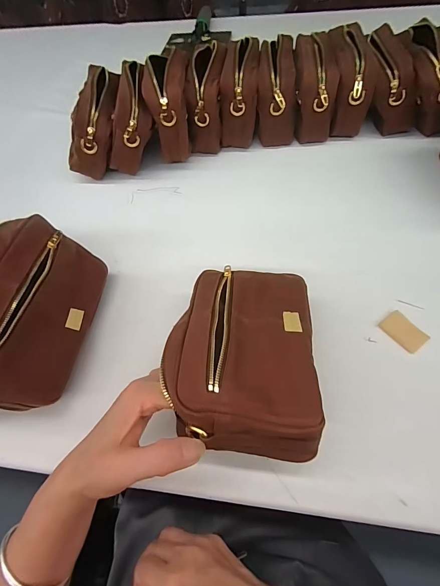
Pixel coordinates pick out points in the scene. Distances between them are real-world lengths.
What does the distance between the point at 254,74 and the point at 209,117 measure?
95mm

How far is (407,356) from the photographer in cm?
33.3

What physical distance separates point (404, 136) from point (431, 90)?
0.081 m

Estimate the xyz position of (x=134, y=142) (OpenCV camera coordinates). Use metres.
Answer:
(-0.138, -0.240, 0.483)

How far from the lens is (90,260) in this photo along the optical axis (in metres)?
0.382

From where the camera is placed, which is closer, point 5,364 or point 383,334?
point 5,364

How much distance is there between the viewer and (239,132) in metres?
0.543

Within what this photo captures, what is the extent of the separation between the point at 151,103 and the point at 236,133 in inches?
6.22

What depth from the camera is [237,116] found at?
51.3 cm

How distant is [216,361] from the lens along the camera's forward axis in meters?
0.228

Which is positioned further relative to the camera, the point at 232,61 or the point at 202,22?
the point at 202,22

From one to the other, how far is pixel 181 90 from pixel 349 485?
549 millimetres

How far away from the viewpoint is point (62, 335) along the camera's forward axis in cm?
32.5

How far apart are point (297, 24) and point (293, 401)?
1100mm

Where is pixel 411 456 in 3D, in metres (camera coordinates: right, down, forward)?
(0.183, 0.156, 0.288)

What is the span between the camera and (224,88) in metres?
0.487

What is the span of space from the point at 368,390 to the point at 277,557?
22.8 centimetres

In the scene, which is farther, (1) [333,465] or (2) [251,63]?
(2) [251,63]

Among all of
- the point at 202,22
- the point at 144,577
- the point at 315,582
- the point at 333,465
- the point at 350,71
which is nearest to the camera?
the point at 144,577

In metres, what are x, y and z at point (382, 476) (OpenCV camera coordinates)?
(0.151, 0.170, 0.280)

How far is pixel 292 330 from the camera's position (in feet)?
0.863

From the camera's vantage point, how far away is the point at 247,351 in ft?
0.782

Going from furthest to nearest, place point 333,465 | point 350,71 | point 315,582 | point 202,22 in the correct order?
point 202,22
point 350,71
point 315,582
point 333,465
